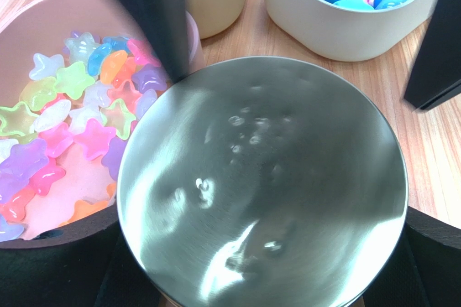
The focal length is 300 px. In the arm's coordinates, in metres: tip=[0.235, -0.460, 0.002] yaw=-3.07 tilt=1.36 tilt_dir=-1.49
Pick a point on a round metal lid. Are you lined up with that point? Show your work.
Round metal lid: at (264, 184)
Going straight down, the gripper lands at: (263, 183)
Offset right in the image ~ 0.002 m
Offset up in the image ~ -0.024 m
Image right, in the arm's axes = (cos(yaw), sin(yaw)) = (cos(-3.07), sin(-3.07)) = (-0.997, -0.072)
Image up, in the arm's axes = (-sin(yaw), cos(yaw)) = (0.072, -0.997)
Move = offset right * image right + offset up * image up = 0.002 * (-0.997, -0.072) + (-0.024) * (0.072, -0.997) = (-0.004, 0.024) m
Target = tip + move = (0.235, -0.460) + (-0.004, 0.024) = (0.231, -0.436) m
Length of the move = sqrt((-0.004)**2 + 0.024**2) = 0.024 m
Lined up (within 0.02 m)? 0.024 >= 0.02, so no
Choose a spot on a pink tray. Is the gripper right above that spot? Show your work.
Pink tray: at (9, 54)
Going straight down, the gripper lands at: (263, 183)
Offset right in the image ~ -0.148 m
Offset up in the image ~ 0.072 m
Image right, in the arm's axes = (cos(yaw), sin(yaw)) = (cos(-3.07), sin(-3.07)) = (-0.997, -0.072)
Image up, in the arm's axes = (-sin(yaw), cos(yaw)) = (0.072, -0.997)
Move = offset right * image right + offset up * image up = -0.148 * (-0.997, -0.072) + 0.072 * (0.072, -0.997) = (0.153, -0.061) m
Target = tip + move = (0.235, -0.460) + (0.153, -0.061) = (0.388, -0.521) m
Length of the move = sqrt(0.153**2 + (-0.061)**2) = 0.165 m
Lined up (within 0.02 m)? 0.165 >= 0.02, so no
